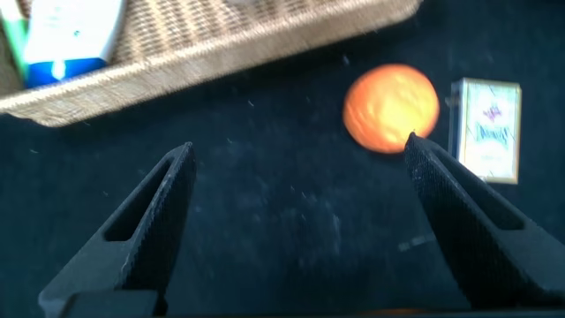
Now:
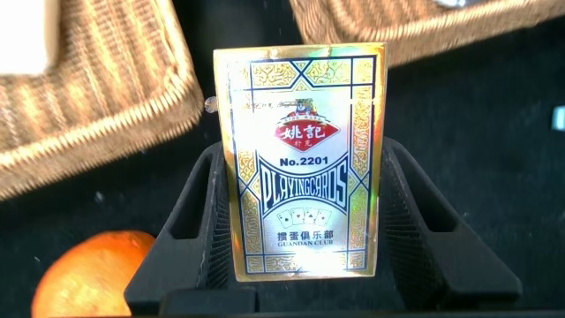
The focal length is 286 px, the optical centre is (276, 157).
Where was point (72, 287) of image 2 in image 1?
[400, 84]
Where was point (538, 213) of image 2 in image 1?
out of view
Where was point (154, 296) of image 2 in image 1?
on the gripper
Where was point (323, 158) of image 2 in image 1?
out of view
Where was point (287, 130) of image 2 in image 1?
out of view
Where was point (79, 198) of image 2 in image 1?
[334, 60]
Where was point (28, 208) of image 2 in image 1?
[302, 63]
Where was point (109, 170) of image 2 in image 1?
[354, 42]
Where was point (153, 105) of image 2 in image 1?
out of view
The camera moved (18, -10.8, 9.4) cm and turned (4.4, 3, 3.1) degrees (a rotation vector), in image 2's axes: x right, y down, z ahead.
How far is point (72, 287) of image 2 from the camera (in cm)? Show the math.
Same point in image 1: (400, 84)
Lens distortion: small
Corrected for the turn = (400, 84) rotated by (-4.4, -3, -3.1) degrees = (377, 102)
Disparity in x = 377 − 72 = 305 px
Pixels from centre = 377 − 276 = 101 px
Depth = (focal length × move right − pixels from centre × move ahead) ÷ disparity = (286 × 18 − 101 × 9.4) ÷ 305 = (5148 − 949.4) ÷ 305 = 4198.6 ÷ 305 = 13.8 cm
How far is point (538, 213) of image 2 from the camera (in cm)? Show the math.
Same point in image 1: out of view, so can't triangulate
Depth ≈ 25.2 cm
